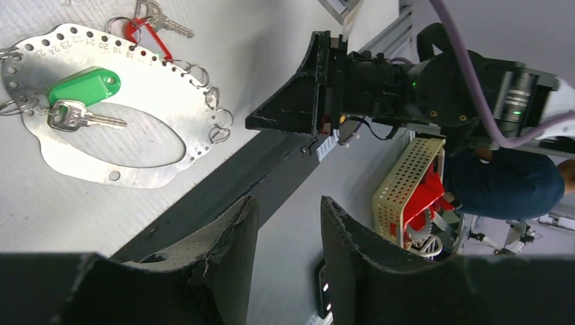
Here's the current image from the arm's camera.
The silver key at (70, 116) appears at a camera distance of 22cm.
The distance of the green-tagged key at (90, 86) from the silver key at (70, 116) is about 3cm.
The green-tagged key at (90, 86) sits 22cm from the camera.
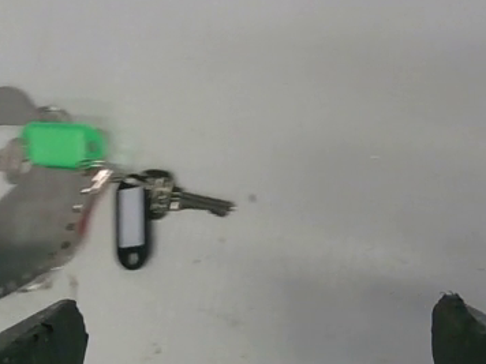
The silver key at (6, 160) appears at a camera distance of 32cm.
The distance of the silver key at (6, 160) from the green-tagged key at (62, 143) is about 5cm.
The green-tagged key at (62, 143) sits 29cm from the camera.
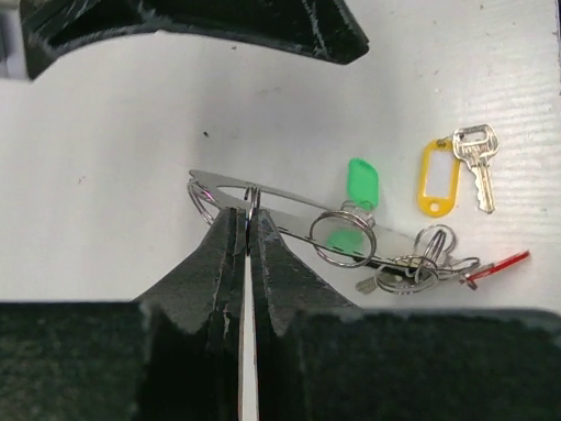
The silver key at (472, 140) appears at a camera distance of 30cm.
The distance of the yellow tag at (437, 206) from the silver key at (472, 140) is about 5cm.
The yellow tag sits 30cm from the camera.
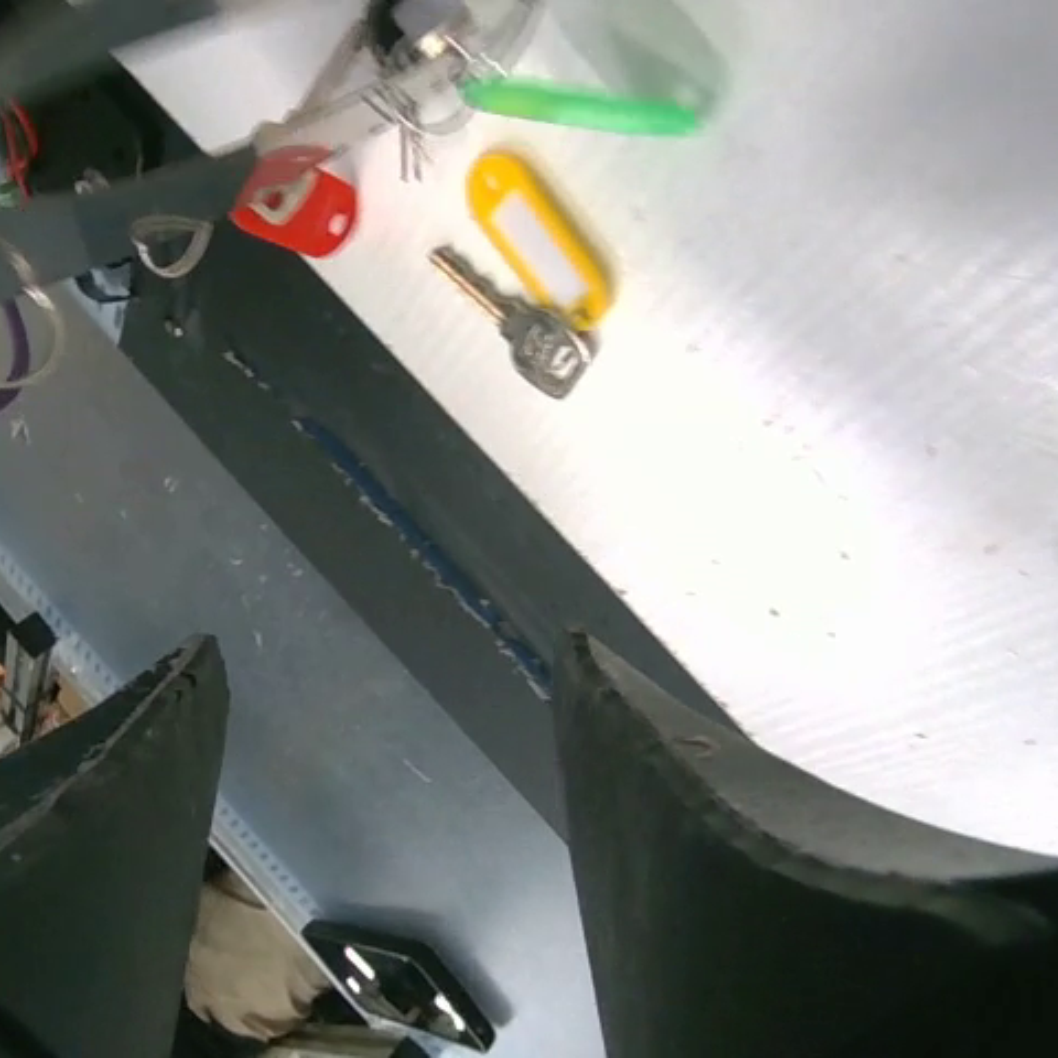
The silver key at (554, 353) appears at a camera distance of 25cm.
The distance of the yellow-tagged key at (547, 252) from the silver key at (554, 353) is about 3cm.
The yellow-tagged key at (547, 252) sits 23cm from the camera.
